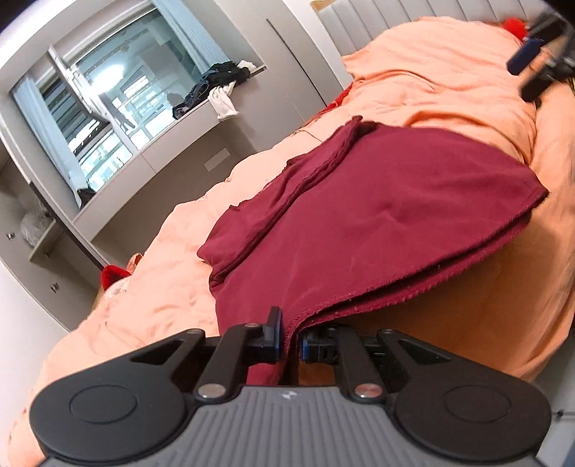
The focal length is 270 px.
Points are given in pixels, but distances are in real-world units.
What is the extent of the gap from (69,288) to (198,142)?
66.46 inches

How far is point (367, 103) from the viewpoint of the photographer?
22.48 inches

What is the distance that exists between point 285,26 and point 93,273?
2.725 m

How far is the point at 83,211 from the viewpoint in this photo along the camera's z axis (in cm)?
141.2

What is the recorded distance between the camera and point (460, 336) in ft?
0.743

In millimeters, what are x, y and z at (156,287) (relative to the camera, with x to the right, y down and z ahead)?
(-320, 90, 577)

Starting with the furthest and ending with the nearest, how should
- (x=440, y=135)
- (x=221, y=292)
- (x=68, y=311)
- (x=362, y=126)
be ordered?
(x=68, y=311) > (x=362, y=126) > (x=221, y=292) > (x=440, y=135)

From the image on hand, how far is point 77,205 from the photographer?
5.135 ft

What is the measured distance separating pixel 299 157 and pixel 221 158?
1.923 meters

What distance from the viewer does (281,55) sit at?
1.721 metres

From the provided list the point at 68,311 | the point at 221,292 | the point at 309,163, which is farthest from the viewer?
the point at 68,311

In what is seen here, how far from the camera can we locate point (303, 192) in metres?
0.437

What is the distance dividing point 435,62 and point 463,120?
1.506 feet

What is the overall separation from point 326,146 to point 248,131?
5.000 feet

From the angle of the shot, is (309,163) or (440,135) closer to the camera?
(440,135)

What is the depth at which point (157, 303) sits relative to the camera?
461 millimetres

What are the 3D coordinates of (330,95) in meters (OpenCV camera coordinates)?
(0.345, -1.326, 2.018)

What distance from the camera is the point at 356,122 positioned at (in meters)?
0.443

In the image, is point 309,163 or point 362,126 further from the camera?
point 309,163

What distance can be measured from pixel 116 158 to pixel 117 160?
0.022 meters

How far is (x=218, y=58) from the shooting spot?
1.898 metres

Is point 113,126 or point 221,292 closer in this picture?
point 221,292

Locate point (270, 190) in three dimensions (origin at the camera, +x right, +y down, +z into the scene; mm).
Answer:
(-40, -116, 519)
